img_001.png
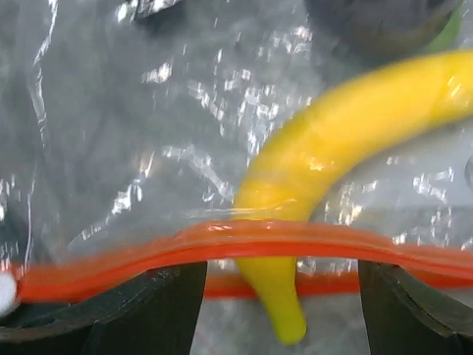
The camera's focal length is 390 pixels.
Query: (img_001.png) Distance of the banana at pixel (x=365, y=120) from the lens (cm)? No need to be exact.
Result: Close to 16 cm.
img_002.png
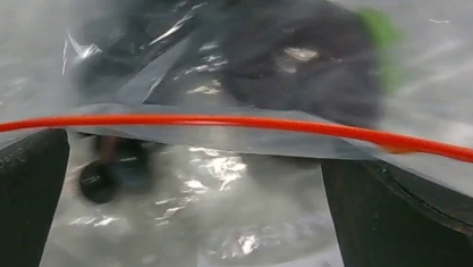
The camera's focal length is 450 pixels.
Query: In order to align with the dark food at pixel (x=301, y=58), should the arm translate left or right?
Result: Right for the dark food at pixel (x=301, y=58).
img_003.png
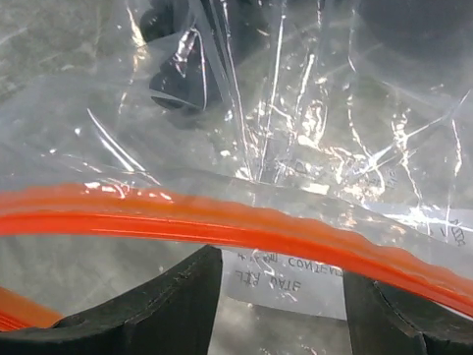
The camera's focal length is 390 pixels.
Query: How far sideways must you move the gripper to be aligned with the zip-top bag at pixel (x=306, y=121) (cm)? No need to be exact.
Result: Best guess: 1 cm to the right.
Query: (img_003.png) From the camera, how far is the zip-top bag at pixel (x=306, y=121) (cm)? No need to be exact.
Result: Around 18 cm.
